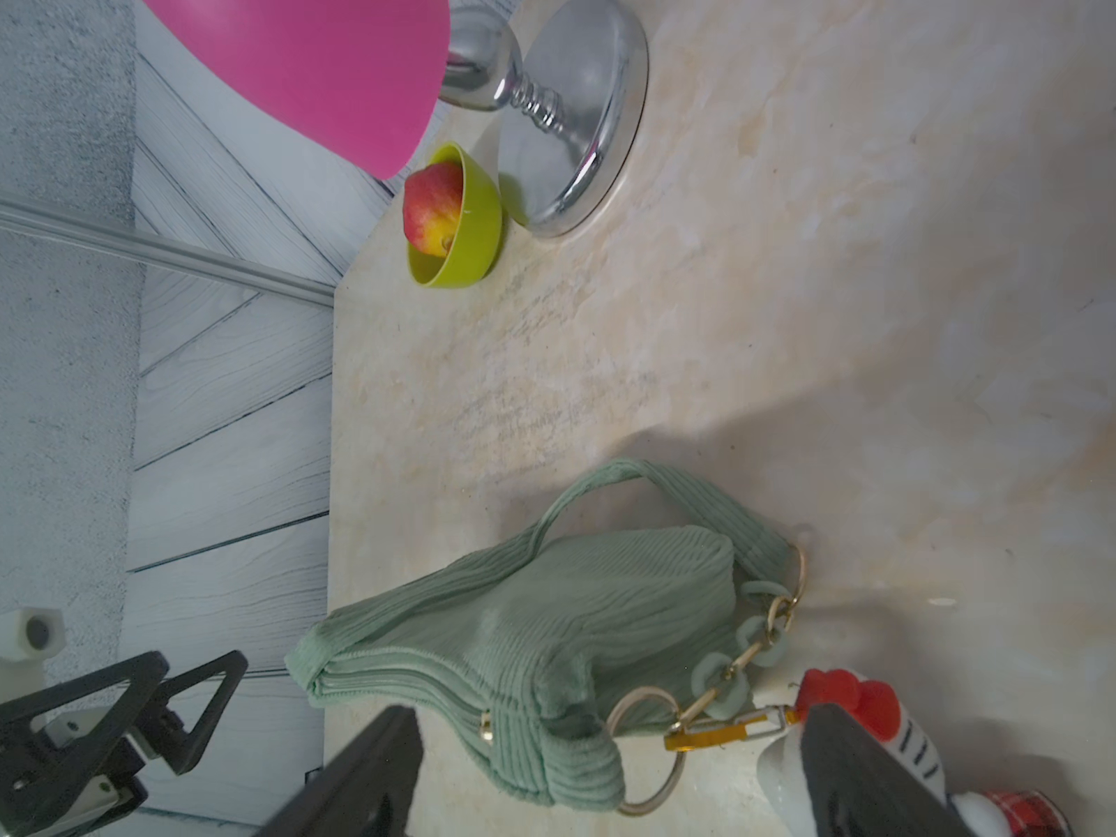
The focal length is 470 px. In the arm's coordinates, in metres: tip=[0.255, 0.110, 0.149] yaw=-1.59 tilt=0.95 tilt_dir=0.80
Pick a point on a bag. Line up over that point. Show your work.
Bag: at (516, 640)
Where the gripper would land: (857, 608)
Offset right in the picture ≈ -0.067 m
Offset up in the picture ≈ -0.004 m
Picture right, in the arm's axes = (cos(yaw), sin(yaw)) = (cos(-1.59), sin(-1.59)) = (-0.019, -1.000)
Picture up, in the arm's axes = (-sin(yaw), cos(yaw)) = (1.000, -0.019)
Move = offset right * picture right + offset up * picture up = -0.067 * (-0.019, -1.000) + (-0.004) * (1.000, -0.019) = (-0.003, 0.067) m
Target = tip + move = (0.255, 0.110) + (-0.003, 0.067) = (0.252, 0.177) m
Length of the move = sqrt((-0.003)^2 + 0.067^2) = 0.067 m
Lined up before moving (within 0.02 m)? 0.067 >= 0.02, so no
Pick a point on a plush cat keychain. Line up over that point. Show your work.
Plush cat keychain: at (875, 707)
Where the gripper would land: (857, 608)
Offset right in the picture ≈ 0.016 m
Offset up in the picture ≈ -0.023 m
Picture right, in the arm's axes = (cos(yaw), sin(yaw)) = (cos(-1.59), sin(-1.59)) = (-0.019, -1.000)
Picture up, in the arm's axes = (-sin(yaw), cos(yaw)) = (1.000, -0.019)
Move = offset right * picture right + offset up * picture up = 0.016 * (-0.019, -1.000) + (-0.023) * (1.000, -0.019) = (-0.023, -0.016) m
Target = tip + move = (0.255, 0.110) + (-0.023, -0.016) = (0.232, 0.094) m
Length of the move = sqrt((-0.023)^2 + (-0.016)^2) = 0.028 m
Lined up before moving (within 0.02 m)? 0.028 >= 0.02, so no
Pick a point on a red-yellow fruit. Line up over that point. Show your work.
Red-yellow fruit: at (432, 190)
Where the gripper would land: (857, 608)
Offset right in the picture ≈ -0.279 m
Offset up in the picture ≈ 0.269 m
Picture right, in the arm's axes = (cos(yaw), sin(yaw)) = (cos(-1.59), sin(-1.59)) = (-0.019, -1.000)
Picture up, in the arm's axes = (-sin(yaw), cos(yaw)) = (1.000, -0.019)
Move = offset right * picture right + offset up * picture up = -0.279 * (-0.019, -1.000) + 0.269 * (1.000, -0.019) = (0.274, 0.274) m
Target = tip + move = (0.255, 0.110) + (0.274, 0.274) = (0.529, 0.384) m
Length of the move = sqrt(0.274^2 + 0.274^2) = 0.387 m
Lined up before moving (within 0.02 m)? 0.387 >= 0.02, so no
